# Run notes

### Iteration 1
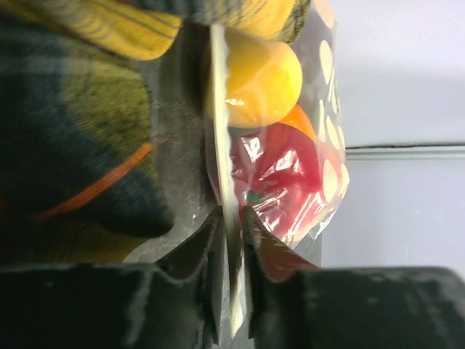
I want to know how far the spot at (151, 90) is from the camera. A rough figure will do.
about 0.15 metres
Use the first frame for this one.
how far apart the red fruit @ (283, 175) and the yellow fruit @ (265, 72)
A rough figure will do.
about 0.06 metres

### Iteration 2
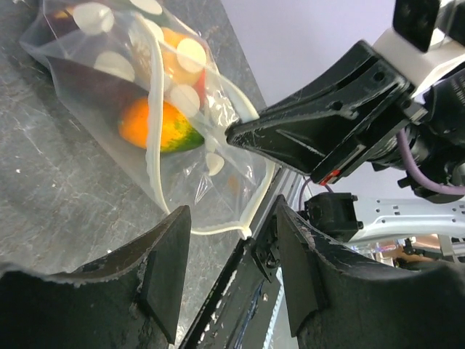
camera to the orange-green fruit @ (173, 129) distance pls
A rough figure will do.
about 0.27 metres
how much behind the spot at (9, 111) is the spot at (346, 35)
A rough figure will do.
about 0.41 metres
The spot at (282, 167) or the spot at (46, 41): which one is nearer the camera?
the spot at (46, 41)
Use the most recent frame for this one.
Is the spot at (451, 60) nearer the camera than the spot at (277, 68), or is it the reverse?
the spot at (451, 60)
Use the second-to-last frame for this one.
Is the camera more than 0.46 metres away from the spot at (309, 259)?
yep
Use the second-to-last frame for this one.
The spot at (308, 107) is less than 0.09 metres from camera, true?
nope
